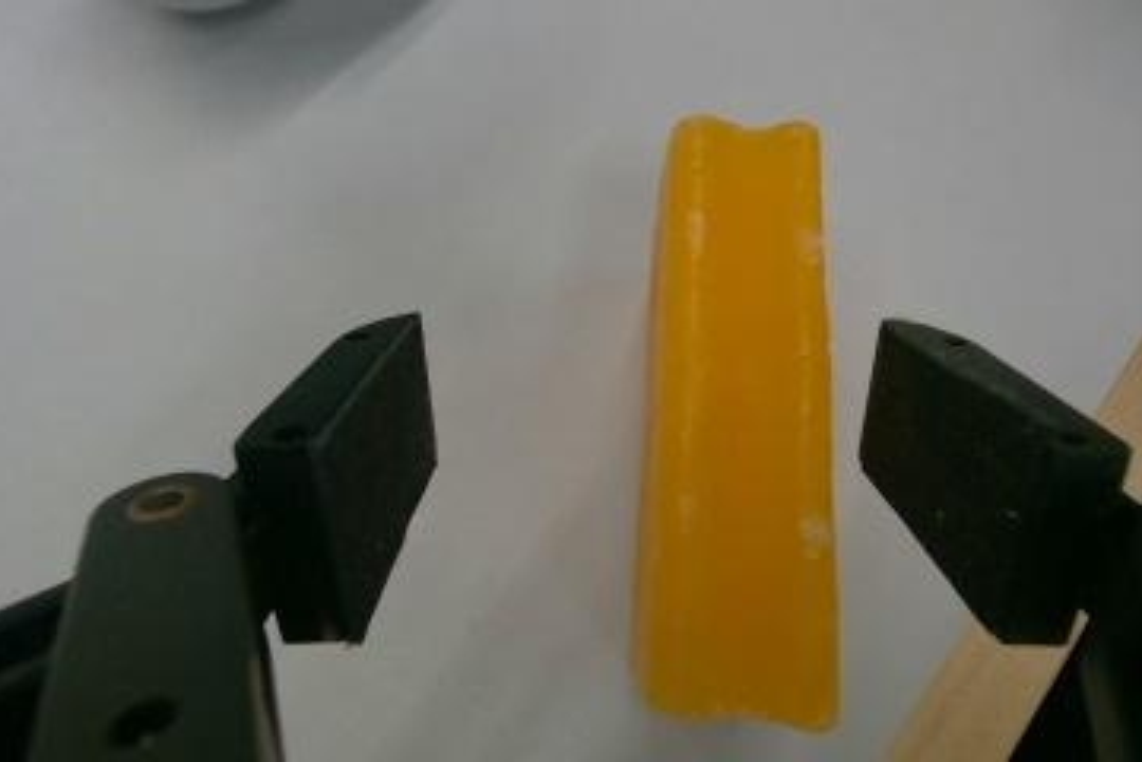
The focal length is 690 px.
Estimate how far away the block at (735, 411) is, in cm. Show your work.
Physical span: about 10.8 cm
Endpoints: (735, 125), (735, 715)
Apparent span = 715 - 125 = 590 px
Distance = focal length * physical span / apparent span = 690 * 10.8 / 590 = 12.6 cm
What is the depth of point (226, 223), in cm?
20.1
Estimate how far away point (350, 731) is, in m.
0.157
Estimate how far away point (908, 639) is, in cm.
16.6
